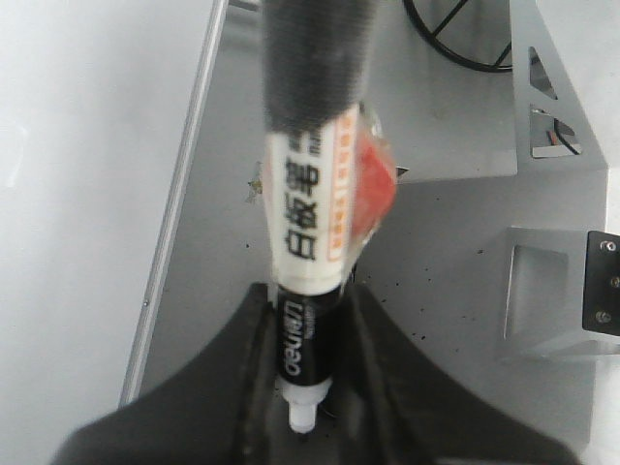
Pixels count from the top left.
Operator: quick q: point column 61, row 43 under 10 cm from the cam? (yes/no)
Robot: No
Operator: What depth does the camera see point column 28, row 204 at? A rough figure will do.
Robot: Its depth is about 27 cm.
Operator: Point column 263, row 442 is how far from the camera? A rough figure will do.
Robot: It's 7 cm away.
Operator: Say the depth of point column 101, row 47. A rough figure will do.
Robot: 31 cm, roughly.
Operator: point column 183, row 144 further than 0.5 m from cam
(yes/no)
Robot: No
